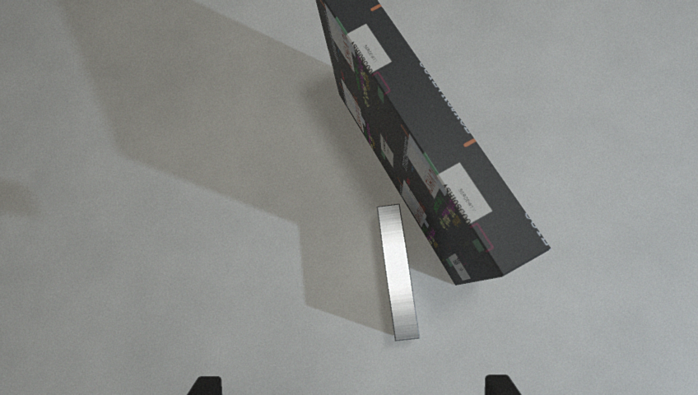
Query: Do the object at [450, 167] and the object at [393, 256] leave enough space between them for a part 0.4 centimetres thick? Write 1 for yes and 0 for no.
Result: 1
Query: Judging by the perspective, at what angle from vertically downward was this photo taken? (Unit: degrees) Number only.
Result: 15
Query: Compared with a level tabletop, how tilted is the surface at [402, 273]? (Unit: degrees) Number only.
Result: 0
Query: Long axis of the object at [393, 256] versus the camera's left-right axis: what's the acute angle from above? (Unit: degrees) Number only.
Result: 83
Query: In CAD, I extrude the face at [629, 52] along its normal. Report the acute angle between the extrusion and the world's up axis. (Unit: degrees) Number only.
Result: 0
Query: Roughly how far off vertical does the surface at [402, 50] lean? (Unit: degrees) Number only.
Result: 90
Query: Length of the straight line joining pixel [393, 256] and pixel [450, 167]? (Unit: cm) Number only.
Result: 8.8
